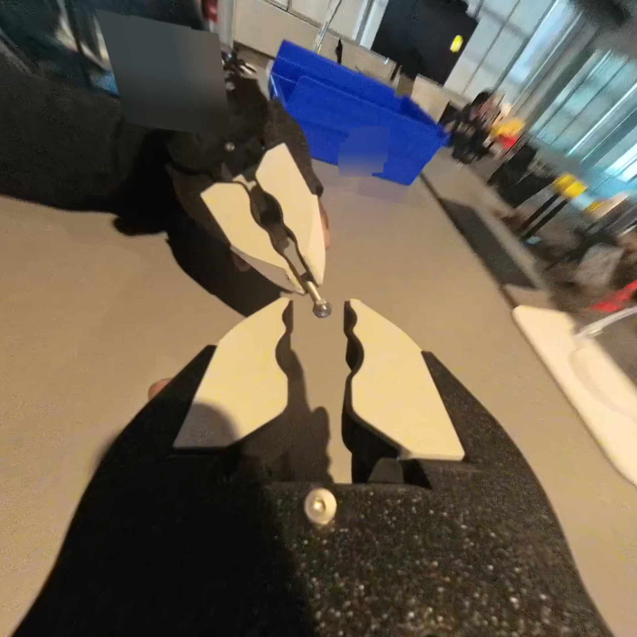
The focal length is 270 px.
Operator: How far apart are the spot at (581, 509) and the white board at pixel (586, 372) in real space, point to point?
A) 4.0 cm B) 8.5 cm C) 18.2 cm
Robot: C
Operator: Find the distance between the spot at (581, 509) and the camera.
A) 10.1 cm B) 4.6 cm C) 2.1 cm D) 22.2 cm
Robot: D
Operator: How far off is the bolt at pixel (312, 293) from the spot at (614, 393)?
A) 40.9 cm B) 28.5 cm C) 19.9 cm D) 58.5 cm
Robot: A
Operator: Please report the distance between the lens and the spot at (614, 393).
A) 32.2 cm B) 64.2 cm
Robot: A
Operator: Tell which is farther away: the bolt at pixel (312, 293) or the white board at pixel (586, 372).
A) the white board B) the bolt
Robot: A
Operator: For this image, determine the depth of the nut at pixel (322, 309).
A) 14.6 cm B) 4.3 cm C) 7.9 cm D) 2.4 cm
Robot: A
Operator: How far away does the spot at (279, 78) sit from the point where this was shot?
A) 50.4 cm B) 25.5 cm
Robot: A
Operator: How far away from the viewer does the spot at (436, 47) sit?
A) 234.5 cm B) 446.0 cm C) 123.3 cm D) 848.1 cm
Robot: B
